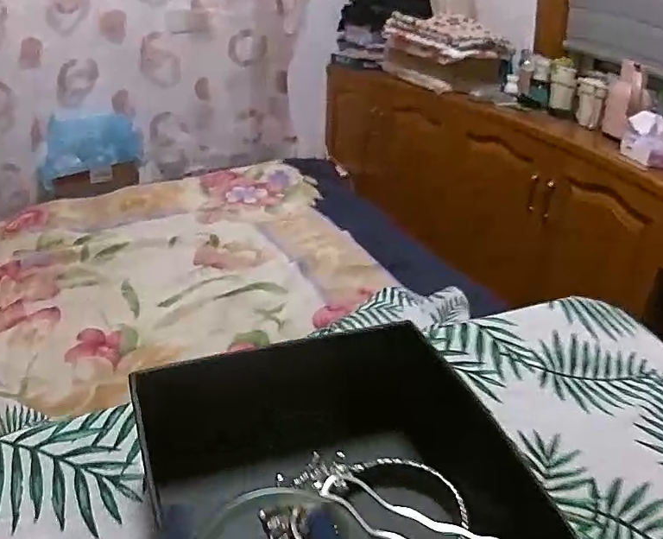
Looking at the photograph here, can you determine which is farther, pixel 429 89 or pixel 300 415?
pixel 429 89

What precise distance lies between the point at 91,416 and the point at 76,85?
71.59 inches

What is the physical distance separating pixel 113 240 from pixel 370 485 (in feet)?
3.250

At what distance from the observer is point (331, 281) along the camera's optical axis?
0.971m

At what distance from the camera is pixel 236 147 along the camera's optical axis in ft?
6.751

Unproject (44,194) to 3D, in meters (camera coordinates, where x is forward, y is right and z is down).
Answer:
(1.729, -1.020, -0.317)

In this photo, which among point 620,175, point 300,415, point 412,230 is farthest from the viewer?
point 412,230

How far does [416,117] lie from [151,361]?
53.21 inches

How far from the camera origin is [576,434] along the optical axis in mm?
268

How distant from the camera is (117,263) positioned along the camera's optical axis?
0.982m

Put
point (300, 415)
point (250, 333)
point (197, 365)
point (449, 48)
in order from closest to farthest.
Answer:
point (197, 365), point (300, 415), point (250, 333), point (449, 48)

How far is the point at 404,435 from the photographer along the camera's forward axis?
247mm

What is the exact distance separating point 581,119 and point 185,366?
164.9 centimetres

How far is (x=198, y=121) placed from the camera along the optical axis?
1.954 meters

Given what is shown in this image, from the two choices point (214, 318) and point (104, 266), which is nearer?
point (214, 318)

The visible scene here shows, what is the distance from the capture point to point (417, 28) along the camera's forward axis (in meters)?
1.649

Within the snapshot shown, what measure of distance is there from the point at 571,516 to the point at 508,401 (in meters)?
0.081

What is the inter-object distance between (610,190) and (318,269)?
76.5 centimetres

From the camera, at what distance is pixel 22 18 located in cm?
148.1

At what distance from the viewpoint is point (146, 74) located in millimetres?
1806

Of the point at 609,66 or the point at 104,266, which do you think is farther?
the point at 609,66

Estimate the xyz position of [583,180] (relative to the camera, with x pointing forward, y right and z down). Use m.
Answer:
(1.247, 0.643, -0.252)

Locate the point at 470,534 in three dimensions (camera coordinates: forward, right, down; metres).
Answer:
(0.193, 0.060, 0.104)
